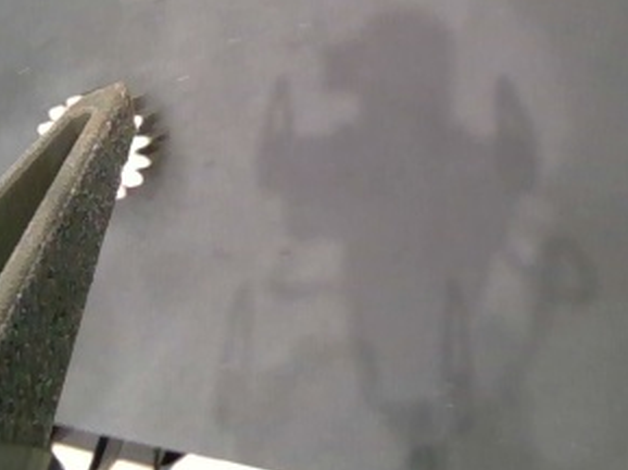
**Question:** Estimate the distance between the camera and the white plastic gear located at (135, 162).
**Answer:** I'd say 12.3 inches.

